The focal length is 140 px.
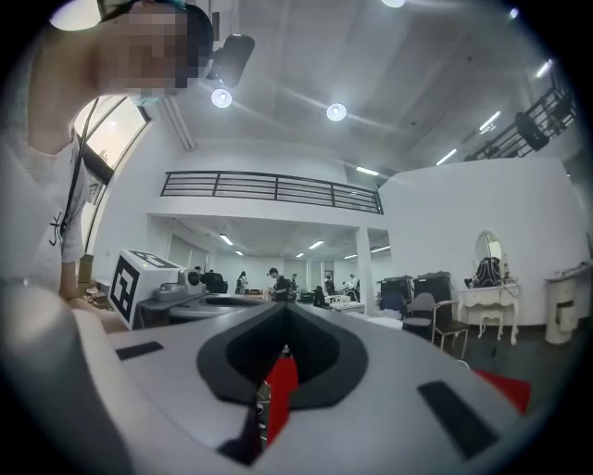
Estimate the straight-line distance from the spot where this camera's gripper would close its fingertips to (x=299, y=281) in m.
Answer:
7.649

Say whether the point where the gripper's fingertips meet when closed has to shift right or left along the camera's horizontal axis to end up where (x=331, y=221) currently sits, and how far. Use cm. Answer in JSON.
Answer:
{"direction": "right", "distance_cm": 91.5}

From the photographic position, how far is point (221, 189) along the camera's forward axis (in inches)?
119.59

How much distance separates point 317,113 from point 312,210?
3.166 metres

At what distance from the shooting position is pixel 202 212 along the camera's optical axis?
107.12 inches

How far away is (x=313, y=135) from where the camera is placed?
4057mm

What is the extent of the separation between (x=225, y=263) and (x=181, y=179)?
4911 mm

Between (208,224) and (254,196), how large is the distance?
1679mm

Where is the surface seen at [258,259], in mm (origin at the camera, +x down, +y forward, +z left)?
(1175, 7250, 1801)

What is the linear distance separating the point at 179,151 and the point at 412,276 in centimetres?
694.9

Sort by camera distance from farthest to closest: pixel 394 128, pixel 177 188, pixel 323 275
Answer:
pixel 323 275 → pixel 394 128 → pixel 177 188

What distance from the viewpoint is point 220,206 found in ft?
9.255

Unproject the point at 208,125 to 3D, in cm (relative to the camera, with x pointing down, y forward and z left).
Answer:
(-333.9, 316.0, 251.6)

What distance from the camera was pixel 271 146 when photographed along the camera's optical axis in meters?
3.756

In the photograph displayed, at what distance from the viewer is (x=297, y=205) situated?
3.123 m

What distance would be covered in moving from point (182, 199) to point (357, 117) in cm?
565.7

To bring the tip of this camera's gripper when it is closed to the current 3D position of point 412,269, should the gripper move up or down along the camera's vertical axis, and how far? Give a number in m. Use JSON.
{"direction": "down", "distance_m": 0.654}

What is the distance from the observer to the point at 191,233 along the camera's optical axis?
15.048 feet

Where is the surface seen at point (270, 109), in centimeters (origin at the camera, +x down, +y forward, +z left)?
(-375.4, 323.5, 64.2)

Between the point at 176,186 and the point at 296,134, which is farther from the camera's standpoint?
the point at 296,134

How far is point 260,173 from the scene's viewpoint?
3.291m

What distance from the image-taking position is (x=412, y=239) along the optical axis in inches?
99.78

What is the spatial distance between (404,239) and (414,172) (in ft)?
5.213

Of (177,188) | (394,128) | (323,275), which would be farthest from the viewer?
(323,275)

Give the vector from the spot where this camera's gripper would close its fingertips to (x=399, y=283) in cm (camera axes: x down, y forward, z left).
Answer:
(81.4, 207.0, -202.5)

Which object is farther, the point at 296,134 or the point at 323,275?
the point at 323,275

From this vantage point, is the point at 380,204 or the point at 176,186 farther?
the point at 380,204
